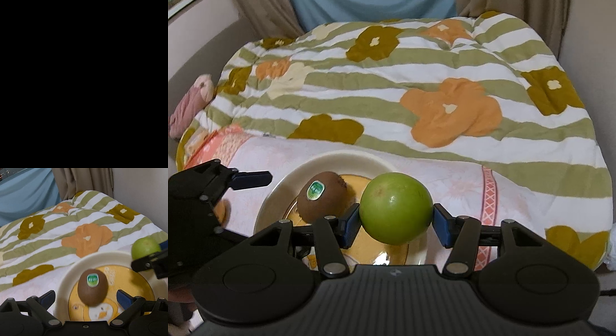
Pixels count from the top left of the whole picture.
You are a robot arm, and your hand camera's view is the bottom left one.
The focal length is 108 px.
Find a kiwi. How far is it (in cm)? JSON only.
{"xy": [92, 288], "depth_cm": 16.4}
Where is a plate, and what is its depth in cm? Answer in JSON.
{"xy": [102, 257], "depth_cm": 21.6}
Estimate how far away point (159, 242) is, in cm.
45.2
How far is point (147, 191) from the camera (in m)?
0.630
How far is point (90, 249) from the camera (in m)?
0.525
